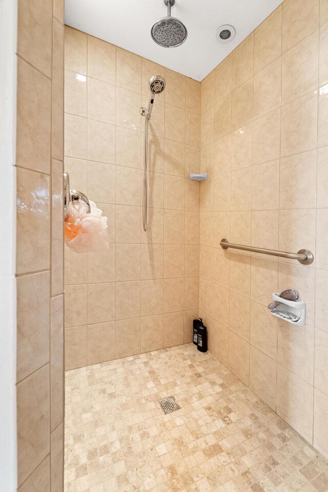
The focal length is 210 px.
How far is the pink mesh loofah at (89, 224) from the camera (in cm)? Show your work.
Edge pixels: (80, 200), (80, 253)
Real size ≈ 14.3 cm
Apparent size = 253 - 200 = 53 px
Depth = focal length × real size / apparent size = 210 × 14.3 / 53 = 56.7 cm
